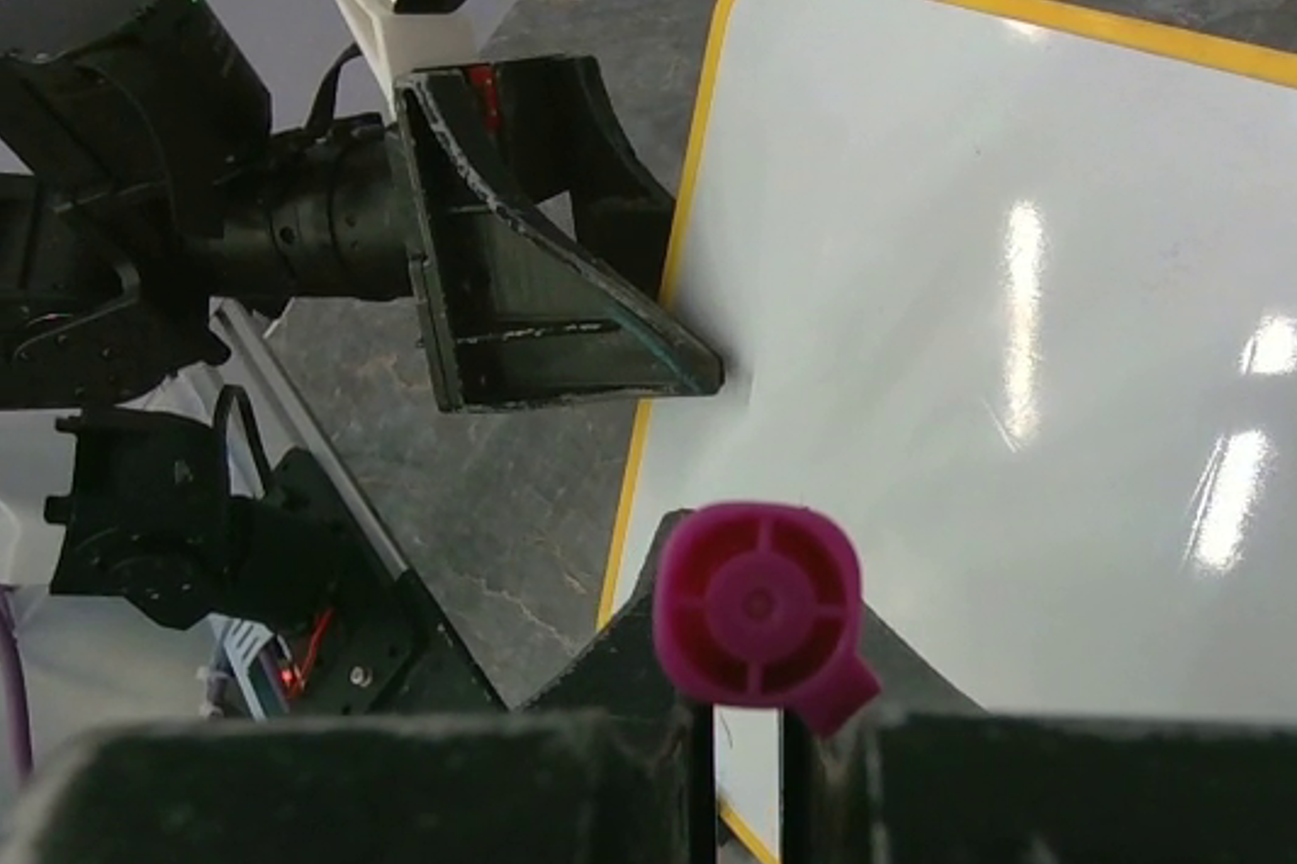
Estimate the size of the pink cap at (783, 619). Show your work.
Physical size ≈ 1.5 cm
Edge pixels: (655, 619), (860, 619)
Size in pixels = 860 - 655 = 205 px
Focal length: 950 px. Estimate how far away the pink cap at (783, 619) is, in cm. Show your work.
Depth = focal length * physical size / size in pixels = 950 * 1.5 / 205 = 7.0 cm
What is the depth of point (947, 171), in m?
0.231
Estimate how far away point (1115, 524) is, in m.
0.213
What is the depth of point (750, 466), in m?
0.299
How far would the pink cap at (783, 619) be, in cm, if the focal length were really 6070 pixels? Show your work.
Depth = focal length * physical size / size in pixels = 6070 * 1.5 / 205 = 44.4 cm
